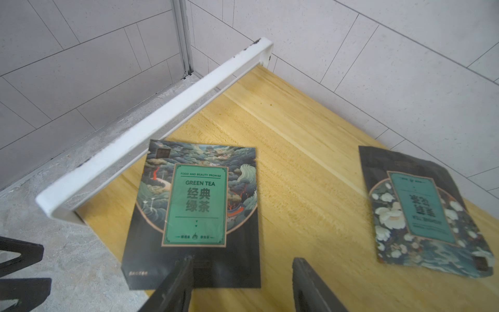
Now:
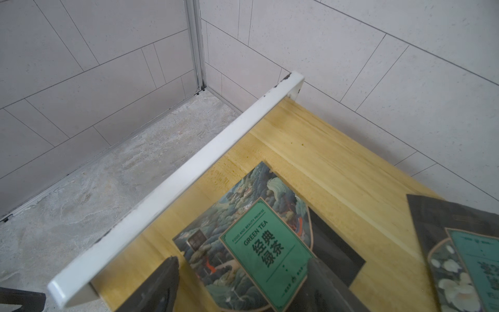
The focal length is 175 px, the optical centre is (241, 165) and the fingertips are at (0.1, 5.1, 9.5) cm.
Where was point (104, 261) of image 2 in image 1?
[85, 181]
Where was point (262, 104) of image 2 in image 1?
[232, 64]
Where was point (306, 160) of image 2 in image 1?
[273, 118]
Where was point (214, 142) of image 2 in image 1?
[184, 95]
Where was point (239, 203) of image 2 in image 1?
[210, 158]
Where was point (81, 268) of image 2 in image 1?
[65, 186]
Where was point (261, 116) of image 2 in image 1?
[230, 74]
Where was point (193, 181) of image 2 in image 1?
[167, 123]
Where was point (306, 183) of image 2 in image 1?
[271, 136]
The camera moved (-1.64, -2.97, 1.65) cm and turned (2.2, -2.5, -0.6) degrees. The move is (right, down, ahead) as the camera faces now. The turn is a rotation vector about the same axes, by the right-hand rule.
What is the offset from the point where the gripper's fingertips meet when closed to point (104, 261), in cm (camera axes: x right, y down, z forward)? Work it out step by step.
Same point in image 1: (85, 181)
Lens distortion: small
Corrected for the turn = (85, 181) rotated by (-2.2, 2.5, 0.6) degrees = (97, 186)
Shift in y = 186 - 261 = -75 px
Pixels from centre = 186 - 165 = 21 px
Depth = (focal length × move down - pixels from centre × move ahead) / shift = (175 × (-2.97) - 21 × 1.65) / (-75) = (-519.75 - 34.65) / (-75) = -554.4 / (-75) = 7.4 cm
Right of the camera ≈ -5.8 cm
Down from the camera ≈ 3.8 cm
Offset = (right, down, depth) - fingertips = (-5.8, 3.8, 7.4) - (0.1, 5.1, 9.5) = (-5.9, -1.3, -2.1) cm
Between the fingers? no
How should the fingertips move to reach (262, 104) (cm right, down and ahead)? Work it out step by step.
Same point in image 1: (232, 64)
Lens distortion: small, but non-square pixels can throw off triangulation
Depth ≈ 13.0 cm
Right of the camera ≈ 1.6 cm
Down from the camera ≈ -4.2 cm
Offset = (right, down, depth) - fingertips = (1.6, -4.2, 13.0) - (0.1, 5.1, 9.5) = (1.5, -9.3, 3.5) cm
Between the fingers? no
